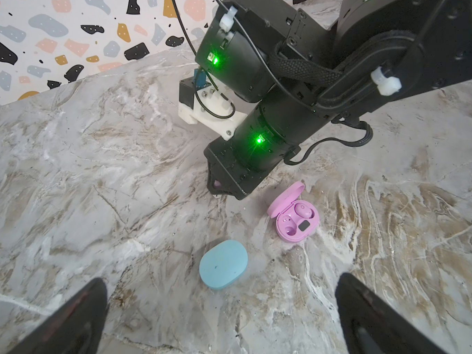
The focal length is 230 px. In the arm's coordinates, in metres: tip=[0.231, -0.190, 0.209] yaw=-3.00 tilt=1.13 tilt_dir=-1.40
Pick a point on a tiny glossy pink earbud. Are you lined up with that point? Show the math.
Tiny glossy pink earbud: pixel (304, 211)
Spot straight below the gripper: (227, 330)
Gap right in the picture: about 0.103 m
Gap up in the picture: about 0.115 m
Picture right, in the arm's axes = (cos(yaw), sin(yaw)) = (cos(-3.00), sin(-3.00)) = (-0.990, -0.141)
Picture up, in the arm's axes = (-sin(yaw), cos(yaw)) = (0.141, -0.990)
Move = gap right * picture right + gap up * picture up = 0.103 * (-0.990, -0.141) + 0.115 * (0.141, -0.990) = (-0.086, -0.128) m
New position = tip + move = (0.231, -0.190) + (-0.086, -0.128) = (0.145, -0.318) m
Distance to move = sqrt((-0.086)^2 + (-0.128)^2) = 0.154 m
Lined up (within 0.02 m)? 0.154 >= 0.02, so no
